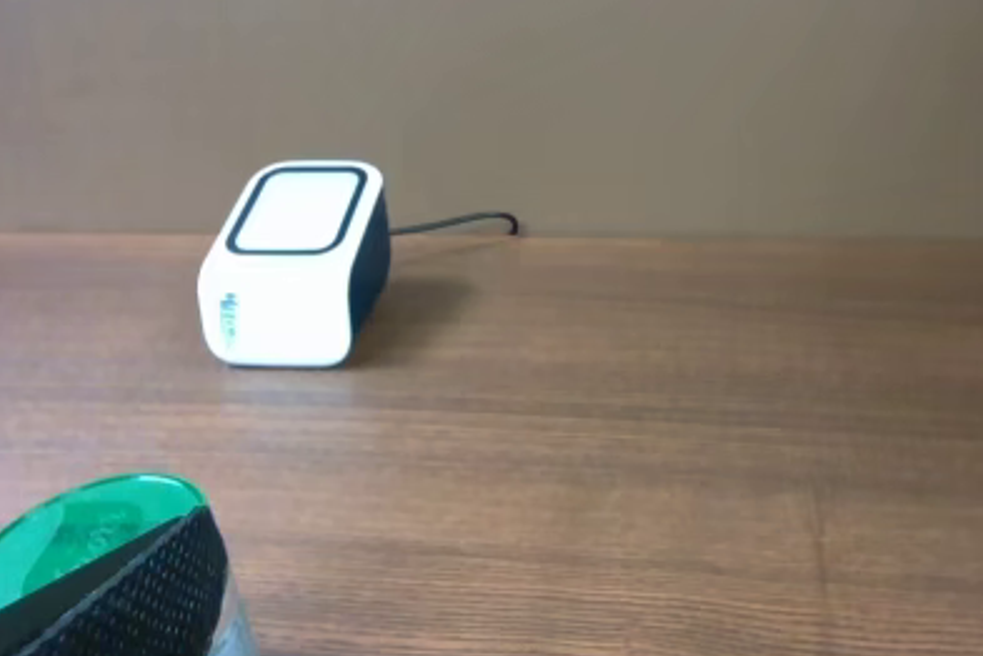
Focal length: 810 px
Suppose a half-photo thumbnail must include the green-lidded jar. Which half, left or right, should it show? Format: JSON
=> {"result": "left"}
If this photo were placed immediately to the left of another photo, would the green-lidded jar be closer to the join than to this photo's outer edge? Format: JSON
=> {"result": "no"}
